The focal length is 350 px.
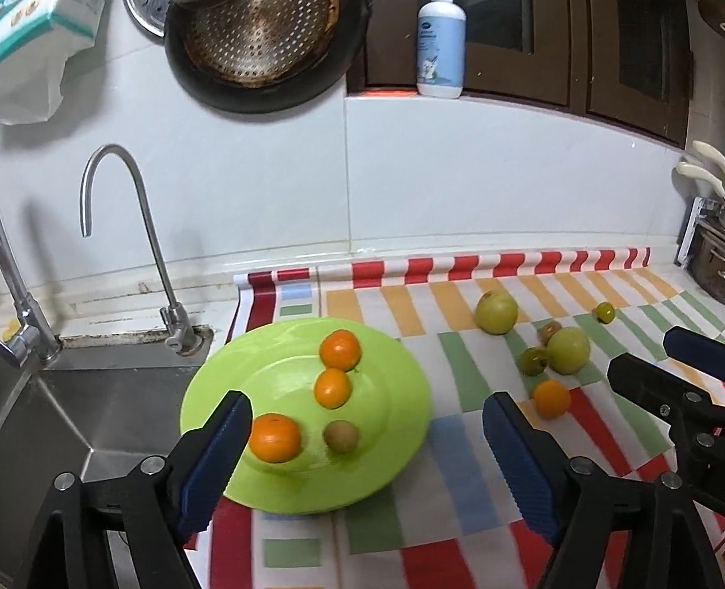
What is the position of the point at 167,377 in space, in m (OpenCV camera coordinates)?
(-0.231, 0.096, 0.355)

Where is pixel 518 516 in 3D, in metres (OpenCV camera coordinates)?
(0.114, 0.162, 0.196)

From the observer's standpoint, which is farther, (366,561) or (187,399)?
(187,399)

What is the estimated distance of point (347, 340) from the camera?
1.042ft

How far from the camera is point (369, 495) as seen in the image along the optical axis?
0.207 metres

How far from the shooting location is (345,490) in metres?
0.213

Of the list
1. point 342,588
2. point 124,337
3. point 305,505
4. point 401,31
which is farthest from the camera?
point 124,337

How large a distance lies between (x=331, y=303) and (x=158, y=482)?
14.96 inches

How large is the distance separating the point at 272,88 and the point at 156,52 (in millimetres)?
171

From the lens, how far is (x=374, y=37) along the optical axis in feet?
1.220

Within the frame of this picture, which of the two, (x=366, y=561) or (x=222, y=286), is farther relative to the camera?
(x=222, y=286)

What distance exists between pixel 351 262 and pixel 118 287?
353 mm

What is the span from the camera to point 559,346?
308mm

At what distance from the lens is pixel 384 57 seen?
1.275 feet

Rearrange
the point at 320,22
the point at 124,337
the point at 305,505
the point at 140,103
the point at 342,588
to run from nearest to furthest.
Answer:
the point at 342,588
the point at 305,505
the point at 320,22
the point at 140,103
the point at 124,337

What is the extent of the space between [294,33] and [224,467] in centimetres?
36.7

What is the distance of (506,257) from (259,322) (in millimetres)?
349

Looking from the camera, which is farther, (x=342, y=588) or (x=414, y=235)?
(x=414, y=235)

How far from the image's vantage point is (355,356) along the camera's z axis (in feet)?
1.042

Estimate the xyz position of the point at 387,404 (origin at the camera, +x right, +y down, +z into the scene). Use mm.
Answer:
(21, 95, 290)

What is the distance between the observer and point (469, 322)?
39.8 cm

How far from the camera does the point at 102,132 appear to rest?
1.045 feet

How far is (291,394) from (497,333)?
234mm
